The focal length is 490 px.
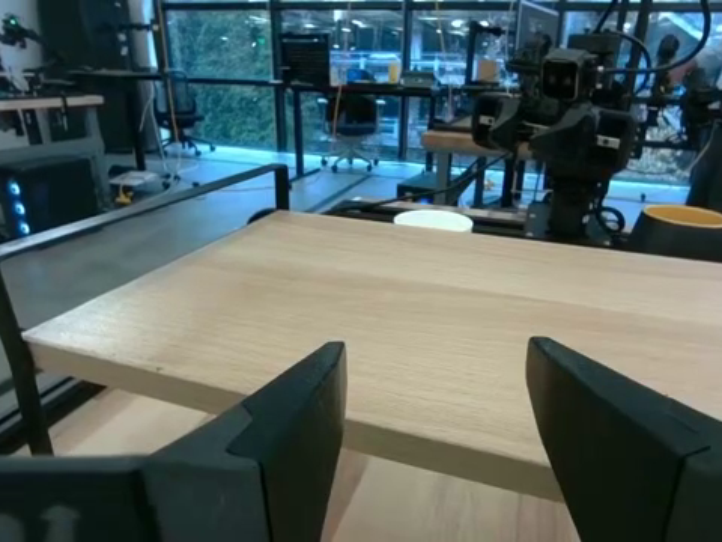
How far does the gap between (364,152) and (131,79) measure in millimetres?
1728

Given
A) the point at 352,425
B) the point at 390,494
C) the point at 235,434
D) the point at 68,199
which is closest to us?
the point at 235,434

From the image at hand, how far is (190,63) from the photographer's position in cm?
420.4

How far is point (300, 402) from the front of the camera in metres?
0.07

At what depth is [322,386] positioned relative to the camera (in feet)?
0.27

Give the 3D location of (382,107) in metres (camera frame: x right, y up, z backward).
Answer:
(0.172, 1.256, -3.761)

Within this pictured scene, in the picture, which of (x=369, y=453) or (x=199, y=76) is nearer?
(x=369, y=453)

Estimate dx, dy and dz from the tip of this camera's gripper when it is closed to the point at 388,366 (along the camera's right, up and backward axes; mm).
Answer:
(-7, -13, -63)

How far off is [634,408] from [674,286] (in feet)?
0.71

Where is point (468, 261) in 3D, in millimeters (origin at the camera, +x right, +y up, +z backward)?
(61, 5, -272)

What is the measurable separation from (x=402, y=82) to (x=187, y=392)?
3.49m

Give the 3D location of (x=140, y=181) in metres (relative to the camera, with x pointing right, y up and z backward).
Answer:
(-1.558, 0.634, -3.547)

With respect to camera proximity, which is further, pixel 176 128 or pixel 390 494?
pixel 176 128

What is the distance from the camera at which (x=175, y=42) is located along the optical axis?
4.19 meters

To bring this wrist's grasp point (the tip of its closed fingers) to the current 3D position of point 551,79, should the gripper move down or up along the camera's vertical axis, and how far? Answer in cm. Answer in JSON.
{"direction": "up", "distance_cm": 23.6}

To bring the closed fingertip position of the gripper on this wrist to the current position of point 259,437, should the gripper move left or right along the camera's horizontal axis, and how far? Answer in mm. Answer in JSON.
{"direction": "left", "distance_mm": 30}

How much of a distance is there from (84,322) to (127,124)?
3925mm

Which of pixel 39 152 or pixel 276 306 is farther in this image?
pixel 39 152

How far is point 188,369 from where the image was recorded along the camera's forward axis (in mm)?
171

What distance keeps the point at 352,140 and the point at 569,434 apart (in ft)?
12.78

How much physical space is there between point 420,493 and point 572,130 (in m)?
0.40

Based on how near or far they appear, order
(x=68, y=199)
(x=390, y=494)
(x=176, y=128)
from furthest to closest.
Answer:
(x=176, y=128) → (x=68, y=199) → (x=390, y=494)

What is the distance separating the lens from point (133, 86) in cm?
352.6

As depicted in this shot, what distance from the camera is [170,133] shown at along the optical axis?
3887 mm

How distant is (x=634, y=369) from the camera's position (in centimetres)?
17.1

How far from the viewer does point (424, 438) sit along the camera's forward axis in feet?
0.47

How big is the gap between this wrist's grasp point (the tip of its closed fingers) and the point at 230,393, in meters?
0.08
